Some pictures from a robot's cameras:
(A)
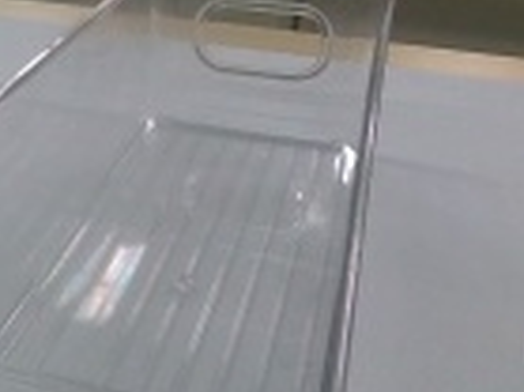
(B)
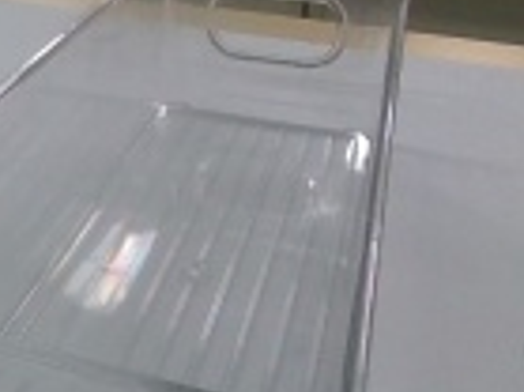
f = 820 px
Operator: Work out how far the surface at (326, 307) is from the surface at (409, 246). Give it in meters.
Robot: About 0.048 m.
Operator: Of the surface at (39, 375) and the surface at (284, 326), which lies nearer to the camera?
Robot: The surface at (39, 375).
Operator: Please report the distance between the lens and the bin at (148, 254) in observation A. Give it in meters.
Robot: About 0.280 m.
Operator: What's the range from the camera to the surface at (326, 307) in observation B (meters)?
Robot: About 0.261 m.
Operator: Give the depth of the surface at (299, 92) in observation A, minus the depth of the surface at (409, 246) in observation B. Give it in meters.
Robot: 0.069 m.
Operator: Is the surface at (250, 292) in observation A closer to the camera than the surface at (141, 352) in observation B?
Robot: No.
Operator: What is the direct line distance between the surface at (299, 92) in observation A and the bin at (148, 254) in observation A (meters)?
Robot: About 0.119 m.
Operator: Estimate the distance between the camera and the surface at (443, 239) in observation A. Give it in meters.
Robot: About 0.310 m.
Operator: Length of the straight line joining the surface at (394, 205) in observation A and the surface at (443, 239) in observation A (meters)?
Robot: About 0.025 m.
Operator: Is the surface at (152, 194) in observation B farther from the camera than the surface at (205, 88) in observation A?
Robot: No.
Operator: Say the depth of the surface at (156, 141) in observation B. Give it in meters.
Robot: About 0.341 m.
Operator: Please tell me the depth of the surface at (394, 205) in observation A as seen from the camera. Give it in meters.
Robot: About 0.328 m.
